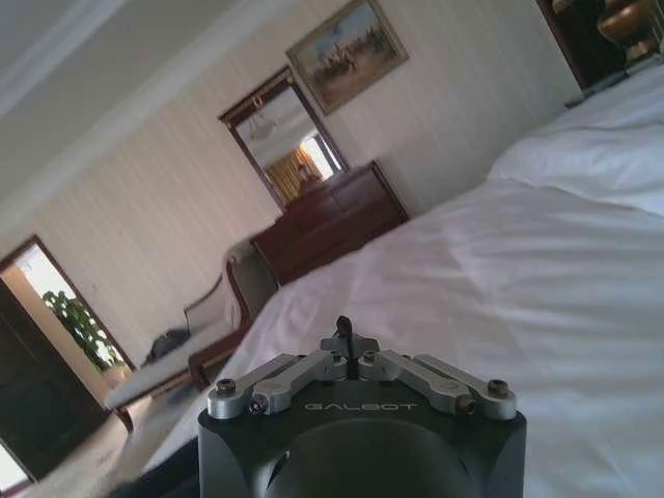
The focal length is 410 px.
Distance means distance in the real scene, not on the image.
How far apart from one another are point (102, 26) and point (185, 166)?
1328mm

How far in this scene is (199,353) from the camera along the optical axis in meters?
1.834

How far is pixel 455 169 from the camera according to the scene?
3310mm

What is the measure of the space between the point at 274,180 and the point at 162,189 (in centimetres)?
109.2

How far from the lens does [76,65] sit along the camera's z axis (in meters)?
2.696

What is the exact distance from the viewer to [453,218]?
1.170m

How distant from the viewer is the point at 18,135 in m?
3.022

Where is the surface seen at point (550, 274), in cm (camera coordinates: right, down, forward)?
(32.0, 3.2, 58.0)

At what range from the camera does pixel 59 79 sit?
2.729m

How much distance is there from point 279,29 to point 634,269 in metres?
3.409

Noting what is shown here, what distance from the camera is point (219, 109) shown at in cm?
349.4

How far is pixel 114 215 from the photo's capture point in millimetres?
3888

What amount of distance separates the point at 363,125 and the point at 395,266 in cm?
253.9

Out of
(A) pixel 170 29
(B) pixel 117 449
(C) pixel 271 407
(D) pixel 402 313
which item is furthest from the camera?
(B) pixel 117 449

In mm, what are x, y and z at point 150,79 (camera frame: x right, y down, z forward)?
(-1485, -1458, 3396)

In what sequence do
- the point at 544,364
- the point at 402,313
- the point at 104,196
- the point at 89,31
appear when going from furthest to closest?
1. the point at 104,196
2. the point at 89,31
3. the point at 402,313
4. the point at 544,364

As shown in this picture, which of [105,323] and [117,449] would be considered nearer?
[117,449]

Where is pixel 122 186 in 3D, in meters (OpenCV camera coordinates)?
(-1.924, -0.622, 3.804)

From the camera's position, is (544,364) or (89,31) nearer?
(544,364)

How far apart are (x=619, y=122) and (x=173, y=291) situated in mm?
3853

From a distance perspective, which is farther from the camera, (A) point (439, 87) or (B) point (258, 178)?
(B) point (258, 178)

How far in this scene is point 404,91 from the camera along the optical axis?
323.4 centimetres

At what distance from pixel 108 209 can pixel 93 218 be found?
0.635ft
